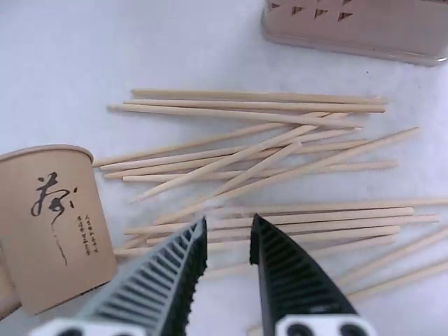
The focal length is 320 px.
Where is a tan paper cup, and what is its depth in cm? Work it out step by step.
Position in the image: (57, 245)
Endpoints: (34, 147), (68, 298)
Size in the image = sqrt((68 - 34)^2 + (298 - 147)^2) = 155 px
Real size ≈ 8.8 cm
Depth = focal length * real size / size in the image = 320 * 8.8 / 155 = 18.2 cm
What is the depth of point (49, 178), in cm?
18.5
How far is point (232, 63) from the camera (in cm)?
25.7
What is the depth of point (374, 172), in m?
0.220
